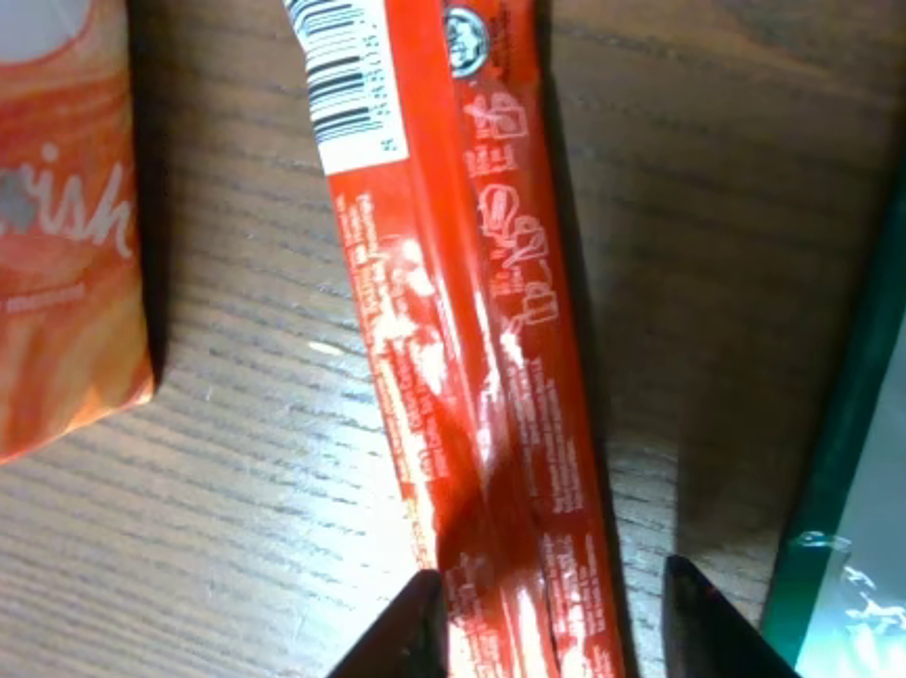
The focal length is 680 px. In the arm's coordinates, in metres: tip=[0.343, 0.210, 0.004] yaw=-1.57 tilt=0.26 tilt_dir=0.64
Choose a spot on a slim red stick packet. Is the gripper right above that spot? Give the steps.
Slim red stick packet: at (425, 76)
Spot straight below the gripper: (541, 602)
Error right in the picture ≈ -0.014 m
Error up in the picture ≈ 0.071 m
Picture right, in the arm's axes = (cos(yaw), sin(yaw)) = (cos(-1.57), sin(-1.57)) = (0.001, -1.000)
Picture up, in the arm's axes = (-sin(yaw), cos(yaw)) = (1.000, 0.001)
Move = error right * picture right + error up * picture up = -0.014 * (0.001, -1.000) + 0.071 * (1.000, 0.001) = (0.071, 0.014) m
Goal = tip + move = (0.343, 0.210) + (0.071, 0.014) = (0.414, 0.224) m
Distance to move = sqrt(0.071^2 + 0.014^2) = 0.072 m
Lined up (within 0.02 m)? 0.072 >= 0.02, so no
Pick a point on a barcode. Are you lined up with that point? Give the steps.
Barcode: at (331, 49)
Spot straight below the gripper: (541, 602)
Error right in the picture ≈ -0.025 m
Error up in the picture ≈ 0.075 m
Picture right, in the arm's axes = (cos(yaw), sin(yaw)) = (cos(-1.57), sin(-1.57)) = (0.001, -1.000)
Picture up, in the arm's axes = (-sin(yaw), cos(yaw)) = (1.000, 0.001)
Move = error right * picture right + error up * picture up = -0.025 * (0.001, -1.000) + 0.075 * (1.000, 0.001) = (0.075, 0.025) m
Goal = tip + move = (0.343, 0.210) + (0.075, 0.025) = (0.418, 0.235) m
Distance to move = sqrt(0.075^2 + 0.025^2) = 0.079 m
Lined up (within 0.02 m)? 0.079 >= 0.02, so no
